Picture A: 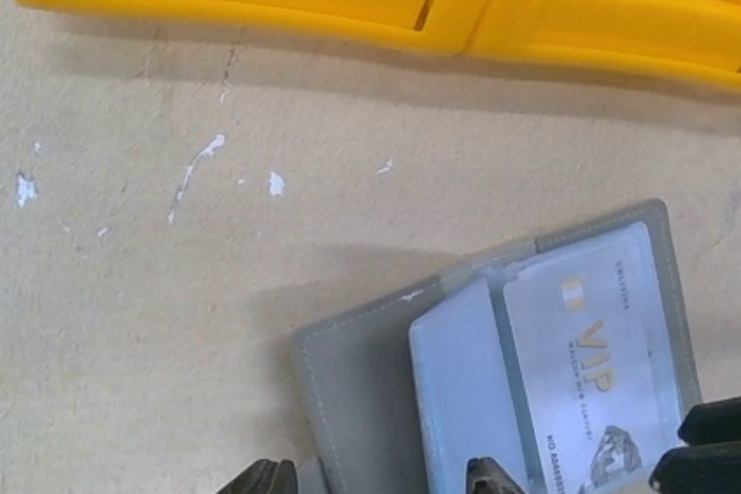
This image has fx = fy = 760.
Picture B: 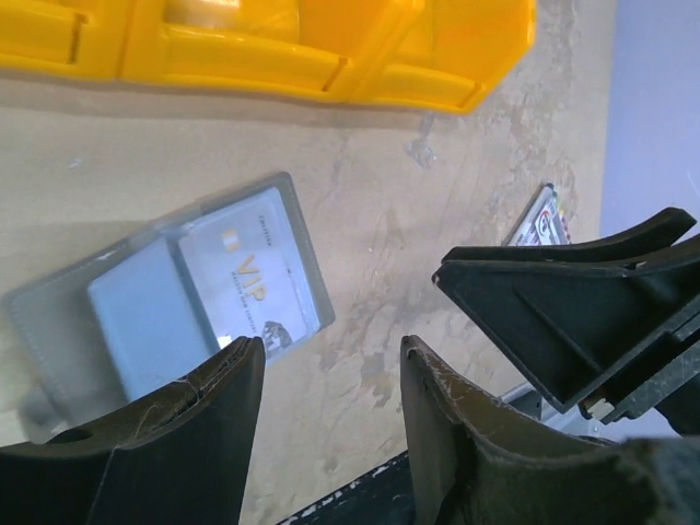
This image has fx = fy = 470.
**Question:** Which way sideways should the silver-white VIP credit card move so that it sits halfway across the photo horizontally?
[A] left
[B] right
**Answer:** B

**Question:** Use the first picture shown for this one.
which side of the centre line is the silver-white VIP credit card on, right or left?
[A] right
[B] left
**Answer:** A

